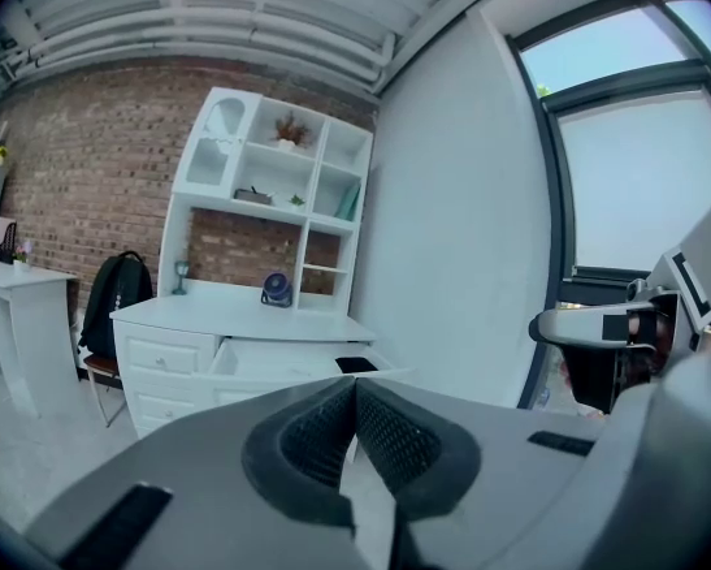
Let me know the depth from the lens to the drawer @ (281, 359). Around 68.9 cm.
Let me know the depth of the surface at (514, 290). Around 51.2 cm.
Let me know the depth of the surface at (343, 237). Around 124.3 cm.
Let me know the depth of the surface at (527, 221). Around 47.8 cm.
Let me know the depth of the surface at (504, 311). Around 53.0 cm.
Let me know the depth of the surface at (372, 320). Around 119.7 cm.
